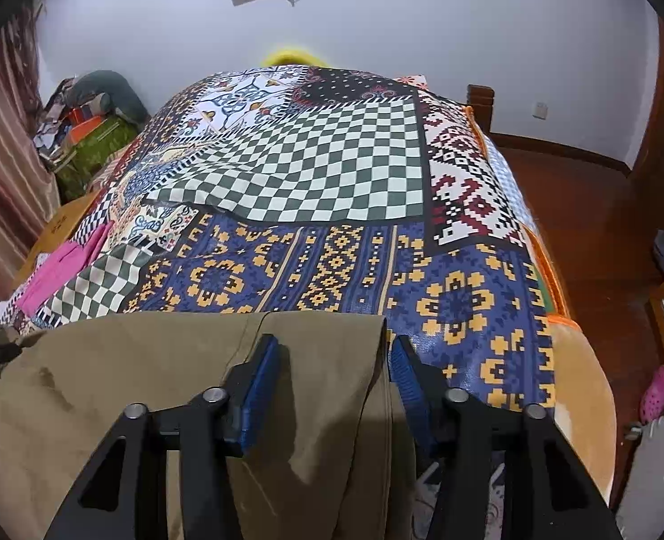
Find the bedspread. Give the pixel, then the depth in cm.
(319,180), 24 centimeters
